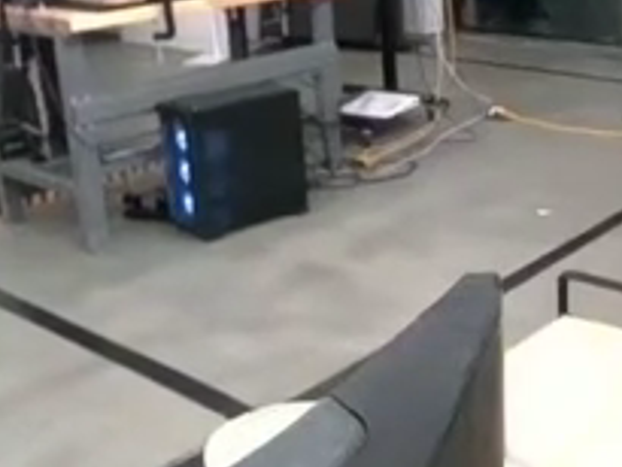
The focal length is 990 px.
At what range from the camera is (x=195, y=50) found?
159.98 inches

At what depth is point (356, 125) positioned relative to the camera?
14.915 feet

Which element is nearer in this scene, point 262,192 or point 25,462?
point 25,462

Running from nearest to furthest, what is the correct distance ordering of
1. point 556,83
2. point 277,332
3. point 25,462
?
1. point 25,462
2. point 277,332
3. point 556,83

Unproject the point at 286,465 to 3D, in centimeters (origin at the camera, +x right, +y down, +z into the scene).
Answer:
(-0.1, 1.5, 6.7)

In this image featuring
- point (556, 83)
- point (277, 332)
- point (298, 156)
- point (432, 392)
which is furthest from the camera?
point (556, 83)

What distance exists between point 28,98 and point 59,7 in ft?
1.437

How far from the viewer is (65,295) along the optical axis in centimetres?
335.2

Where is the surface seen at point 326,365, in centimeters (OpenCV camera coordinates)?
(5.3, 35.4, 275.3)

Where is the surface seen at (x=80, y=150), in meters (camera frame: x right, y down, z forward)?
(-0.776, -0.298, 3.601)

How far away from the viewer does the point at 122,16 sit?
3.445 m

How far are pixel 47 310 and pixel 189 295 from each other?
0.427 metres

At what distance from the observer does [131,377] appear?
9.201 ft

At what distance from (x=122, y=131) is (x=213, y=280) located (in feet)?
2.330

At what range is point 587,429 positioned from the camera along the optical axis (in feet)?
1.810

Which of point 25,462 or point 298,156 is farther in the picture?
point 298,156

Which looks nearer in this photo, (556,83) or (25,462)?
(25,462)

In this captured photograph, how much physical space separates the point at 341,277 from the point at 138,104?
3.241 feet

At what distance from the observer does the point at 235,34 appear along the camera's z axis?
4.014 meters

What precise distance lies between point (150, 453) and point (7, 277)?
1.306m

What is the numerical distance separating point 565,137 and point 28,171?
2.292 m

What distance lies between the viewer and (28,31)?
3593 millimetres

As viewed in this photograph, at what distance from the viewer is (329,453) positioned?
6.7 centimetres
